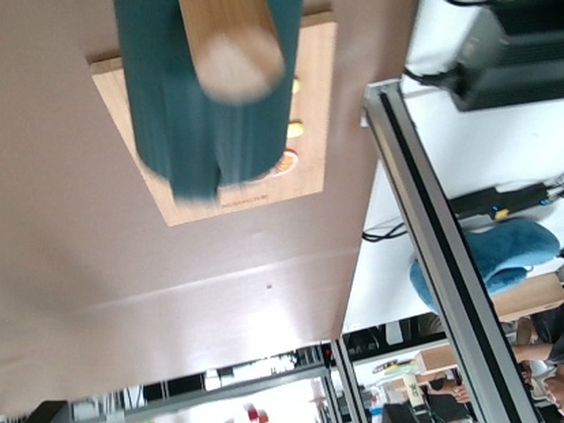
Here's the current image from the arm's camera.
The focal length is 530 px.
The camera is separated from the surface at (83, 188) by 67.3 cm.
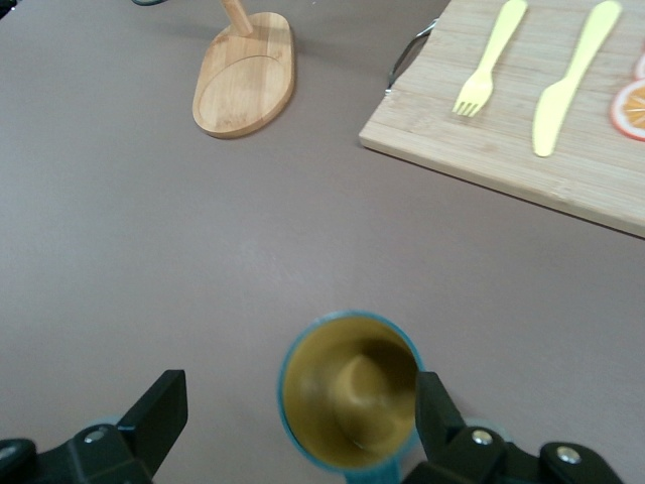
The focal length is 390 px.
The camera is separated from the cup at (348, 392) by 27.5 cm.
